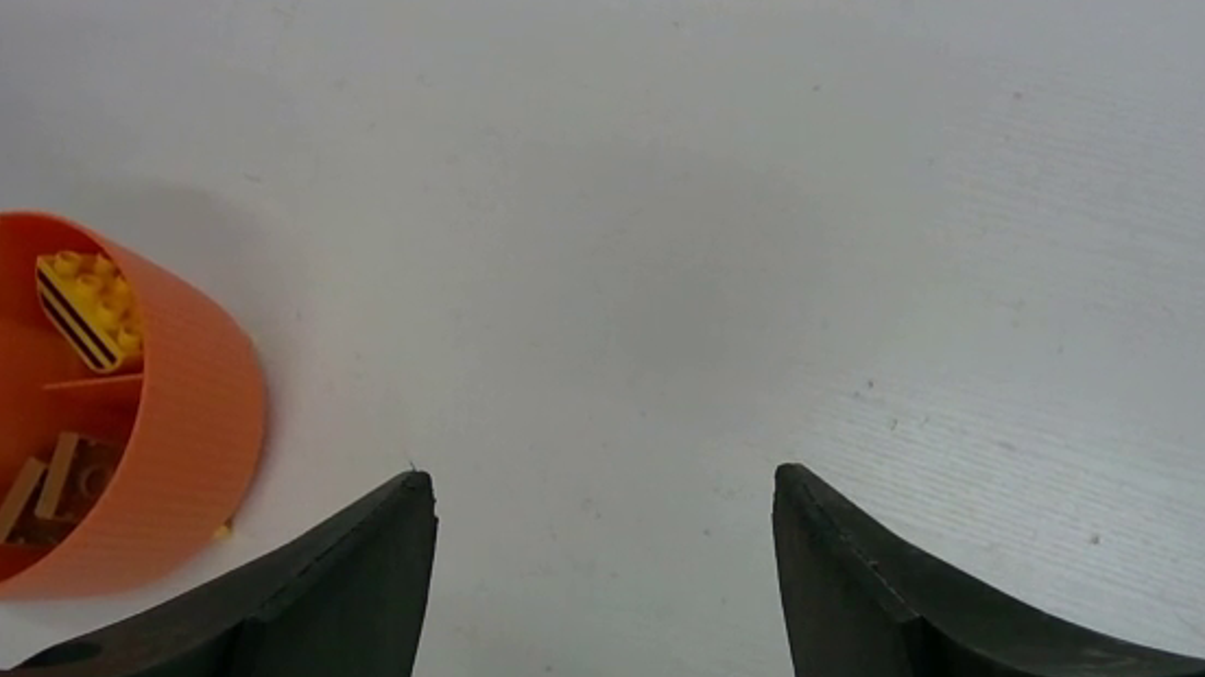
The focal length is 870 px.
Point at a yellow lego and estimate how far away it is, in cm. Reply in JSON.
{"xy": [88, 298], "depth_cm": 33.6}
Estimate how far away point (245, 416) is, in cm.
36.6
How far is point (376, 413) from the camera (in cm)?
39.0
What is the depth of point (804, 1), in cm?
40.4
